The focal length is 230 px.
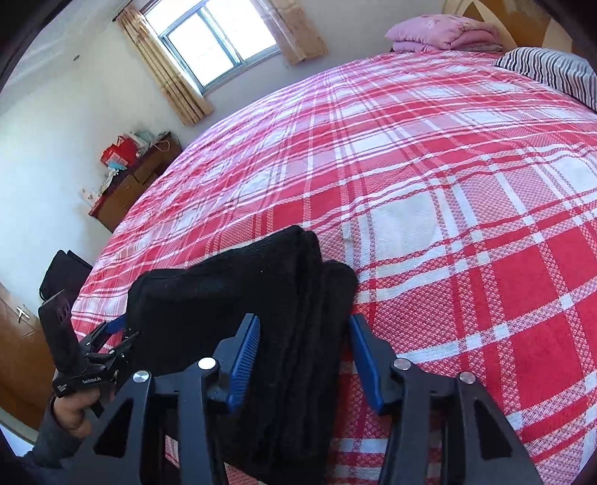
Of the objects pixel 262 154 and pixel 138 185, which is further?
pixel 138 185

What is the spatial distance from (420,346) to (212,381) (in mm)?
83

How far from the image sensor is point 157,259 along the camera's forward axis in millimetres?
327

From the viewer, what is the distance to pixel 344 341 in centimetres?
10.2

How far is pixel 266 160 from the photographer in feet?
1.149

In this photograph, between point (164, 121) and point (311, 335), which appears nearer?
point (311, 335)

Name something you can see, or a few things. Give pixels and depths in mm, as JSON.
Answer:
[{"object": "brown dresser", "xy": [126, 187], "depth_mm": 1547}, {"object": "pants", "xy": [262, 300], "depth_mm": 122}]

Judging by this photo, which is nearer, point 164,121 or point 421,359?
point 421,359

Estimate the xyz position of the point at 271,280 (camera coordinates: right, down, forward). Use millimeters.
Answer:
(-15, 20, 124)

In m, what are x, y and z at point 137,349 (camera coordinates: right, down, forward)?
(-0.165, 0.105, 0.173)

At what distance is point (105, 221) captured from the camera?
1.631 meters

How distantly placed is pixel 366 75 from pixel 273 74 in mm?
1564

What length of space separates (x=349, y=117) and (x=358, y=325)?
0.343m

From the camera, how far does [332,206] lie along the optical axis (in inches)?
7.18

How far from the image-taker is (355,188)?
0.184 meters

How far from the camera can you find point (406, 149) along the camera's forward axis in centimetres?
19.5

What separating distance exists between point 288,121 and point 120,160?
2.276 m

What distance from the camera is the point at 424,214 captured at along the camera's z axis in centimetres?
12.4
